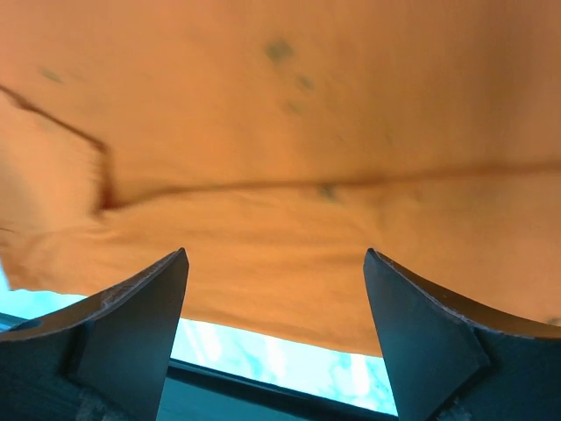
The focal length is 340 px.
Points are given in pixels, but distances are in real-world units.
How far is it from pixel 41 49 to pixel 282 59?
194 mm

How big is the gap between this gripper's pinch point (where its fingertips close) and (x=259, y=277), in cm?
10.8

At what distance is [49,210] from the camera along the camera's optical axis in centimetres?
34.2

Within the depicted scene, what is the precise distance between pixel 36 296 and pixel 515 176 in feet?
1.78

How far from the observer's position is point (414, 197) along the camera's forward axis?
0.18 meters

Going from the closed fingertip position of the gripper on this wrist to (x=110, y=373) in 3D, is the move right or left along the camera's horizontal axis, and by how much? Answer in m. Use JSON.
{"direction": "left", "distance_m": 0.039}

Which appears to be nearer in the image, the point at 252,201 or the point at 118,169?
the point at 252,201

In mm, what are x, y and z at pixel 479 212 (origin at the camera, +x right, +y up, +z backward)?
(99, -1, -167)

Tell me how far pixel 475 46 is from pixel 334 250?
127mm

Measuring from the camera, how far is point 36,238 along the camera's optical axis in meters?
0.38

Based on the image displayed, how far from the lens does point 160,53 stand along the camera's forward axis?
8.12 inches

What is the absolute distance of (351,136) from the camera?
7.01 inches

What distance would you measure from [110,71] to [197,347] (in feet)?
0.83

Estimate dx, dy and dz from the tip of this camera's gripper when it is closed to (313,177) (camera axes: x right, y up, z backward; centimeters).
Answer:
(2.2, 4.0, -4.9)

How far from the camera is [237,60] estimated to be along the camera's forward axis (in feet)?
0.61

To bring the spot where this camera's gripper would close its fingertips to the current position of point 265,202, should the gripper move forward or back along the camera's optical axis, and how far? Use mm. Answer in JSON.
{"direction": "forward", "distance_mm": 72}

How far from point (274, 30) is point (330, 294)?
16.2 cm

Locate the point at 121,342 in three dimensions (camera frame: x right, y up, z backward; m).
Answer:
(-0.041, -0.034, -0.088)

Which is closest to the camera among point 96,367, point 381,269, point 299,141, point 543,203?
point 96,367

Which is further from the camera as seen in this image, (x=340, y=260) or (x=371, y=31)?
(x=340, y=260)

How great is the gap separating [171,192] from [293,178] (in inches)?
4.00

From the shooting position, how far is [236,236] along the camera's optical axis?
24.5 centimetres

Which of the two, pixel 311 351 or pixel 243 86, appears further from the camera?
pixel 311 351

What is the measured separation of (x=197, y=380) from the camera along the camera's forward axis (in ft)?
1.20

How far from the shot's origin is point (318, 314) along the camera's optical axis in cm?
24.3

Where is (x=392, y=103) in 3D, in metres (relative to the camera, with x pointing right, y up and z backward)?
(0.054, 0.051, -0.163)

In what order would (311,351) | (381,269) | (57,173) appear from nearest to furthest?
(381,269), (311,351), (57,173)
